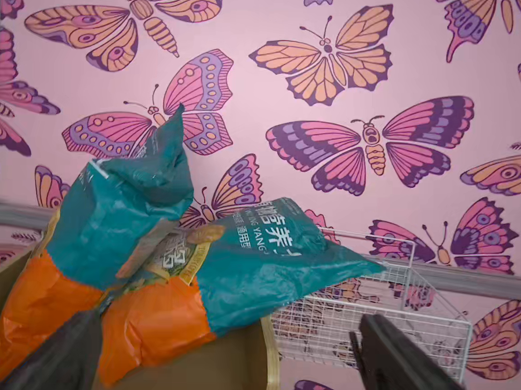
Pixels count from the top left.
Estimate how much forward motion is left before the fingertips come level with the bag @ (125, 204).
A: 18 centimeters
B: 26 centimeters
A: 18 centimeters

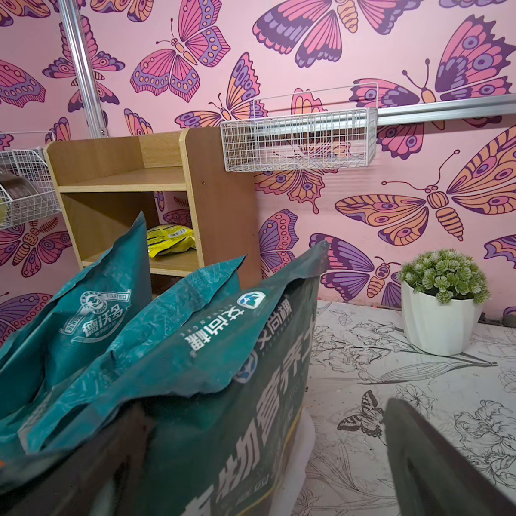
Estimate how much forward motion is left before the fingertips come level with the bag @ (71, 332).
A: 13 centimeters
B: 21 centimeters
A: 13 centimeters

